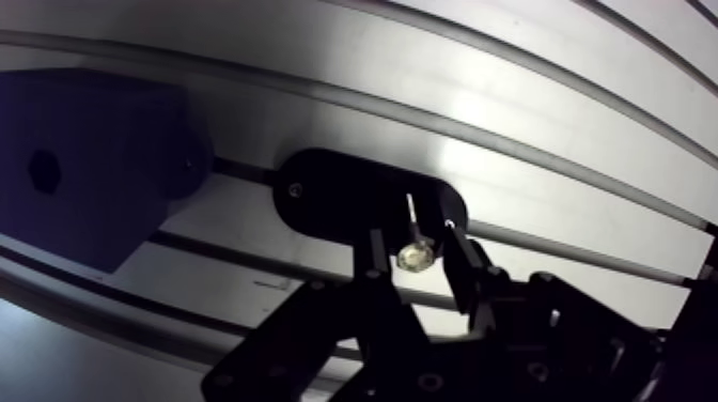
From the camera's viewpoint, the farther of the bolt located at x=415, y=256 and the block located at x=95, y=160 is the bolt.
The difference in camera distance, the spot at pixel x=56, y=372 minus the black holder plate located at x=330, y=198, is 0.034 m.
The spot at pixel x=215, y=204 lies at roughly 0.215 m from the camera.
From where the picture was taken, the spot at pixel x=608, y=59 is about 0.195 m away.
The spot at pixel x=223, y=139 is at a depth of 0.204 m.
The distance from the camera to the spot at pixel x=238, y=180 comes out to 0.212 m.
